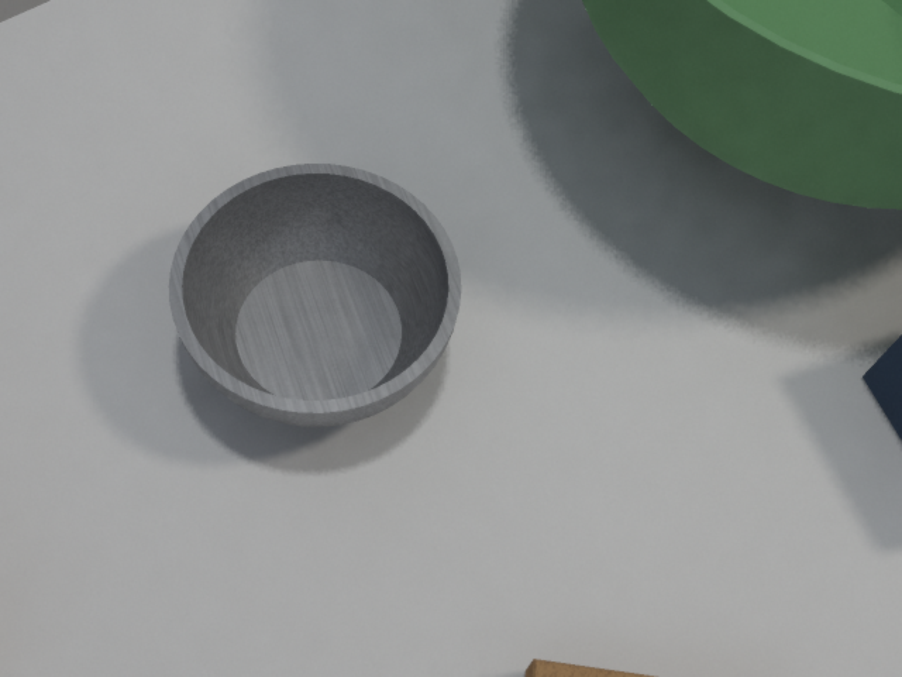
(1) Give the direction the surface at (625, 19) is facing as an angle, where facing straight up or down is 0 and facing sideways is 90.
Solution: 80 deg
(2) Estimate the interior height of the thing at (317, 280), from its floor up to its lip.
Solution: 32 millimetres
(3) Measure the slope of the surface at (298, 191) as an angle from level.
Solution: 81 deg
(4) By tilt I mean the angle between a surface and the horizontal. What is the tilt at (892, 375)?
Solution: 90 deg
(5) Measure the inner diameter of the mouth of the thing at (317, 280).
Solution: 81 millimetres
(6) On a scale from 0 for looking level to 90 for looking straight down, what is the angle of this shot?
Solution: 61 deg
